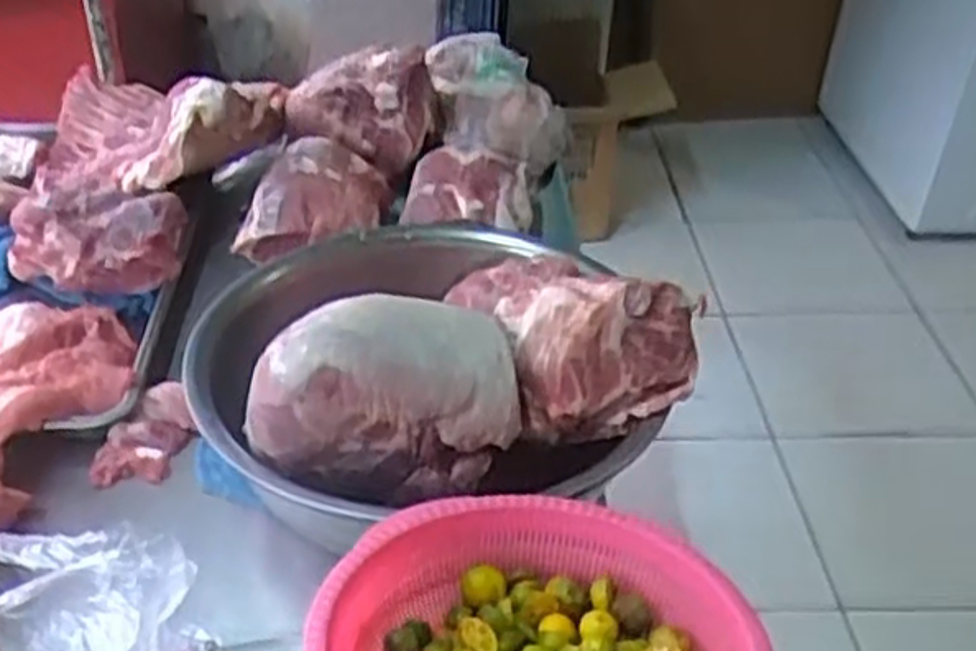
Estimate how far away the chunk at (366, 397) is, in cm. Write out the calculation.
Edges: (245, 399), (521, 397)
Actual span ≈ 20.3 cm
Span in the image = √((521 - 245)² + (399 - 397)²) = 276 px
Focal length ≈ 1090 px
Distance from the camera = focal length × actual span / span in the image = 1090 × 20.3 / 276 = 80.2 cm
